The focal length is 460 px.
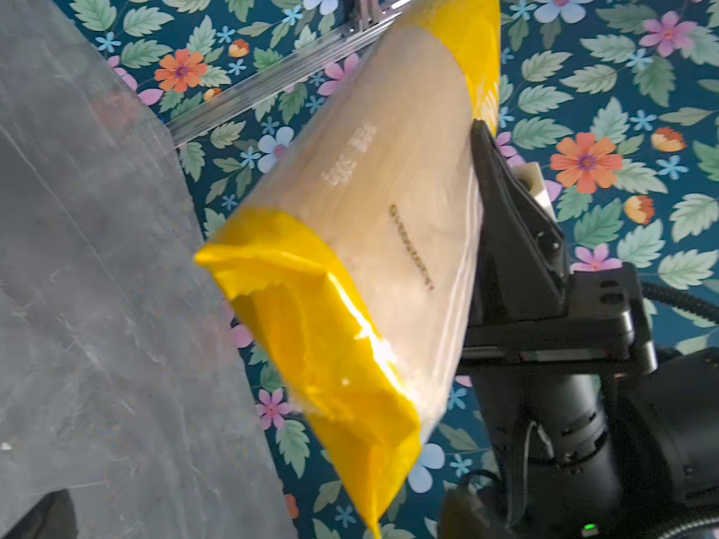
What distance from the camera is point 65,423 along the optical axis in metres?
0.254

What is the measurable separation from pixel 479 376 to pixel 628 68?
711 millimetres

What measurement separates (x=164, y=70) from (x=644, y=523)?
2.439 feet

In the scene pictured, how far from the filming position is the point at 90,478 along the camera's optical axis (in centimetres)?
26.0

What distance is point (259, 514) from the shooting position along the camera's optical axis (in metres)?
0.505

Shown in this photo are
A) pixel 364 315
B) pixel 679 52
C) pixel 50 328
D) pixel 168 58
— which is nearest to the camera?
pixel 364 315

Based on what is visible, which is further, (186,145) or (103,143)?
(186,145)

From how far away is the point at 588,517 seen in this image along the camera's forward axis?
0.828 feet

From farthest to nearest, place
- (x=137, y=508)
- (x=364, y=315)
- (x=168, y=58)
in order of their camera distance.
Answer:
(x=168, y=58) > (x=137, y=508) > (x=364, y=315)

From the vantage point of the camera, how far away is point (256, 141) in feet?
2.635

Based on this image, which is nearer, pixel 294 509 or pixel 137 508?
pixel 137 508

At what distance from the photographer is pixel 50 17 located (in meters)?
0.444

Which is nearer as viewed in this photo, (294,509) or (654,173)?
(294,509)

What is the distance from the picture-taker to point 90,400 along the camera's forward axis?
0.935ft

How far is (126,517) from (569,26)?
0.867 metres

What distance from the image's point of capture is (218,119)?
2.630 ft

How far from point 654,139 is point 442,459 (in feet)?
1.706

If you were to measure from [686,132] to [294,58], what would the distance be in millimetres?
591

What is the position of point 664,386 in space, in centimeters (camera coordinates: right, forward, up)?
(14.8, 26.9, -5.4)

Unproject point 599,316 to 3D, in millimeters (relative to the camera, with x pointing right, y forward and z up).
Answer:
(89, 201, -17)

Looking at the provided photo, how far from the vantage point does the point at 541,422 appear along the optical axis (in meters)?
0.237

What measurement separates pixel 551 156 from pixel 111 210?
63.1 cm

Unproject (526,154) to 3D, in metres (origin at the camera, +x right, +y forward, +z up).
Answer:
(0.240, 0.758, 0.164)
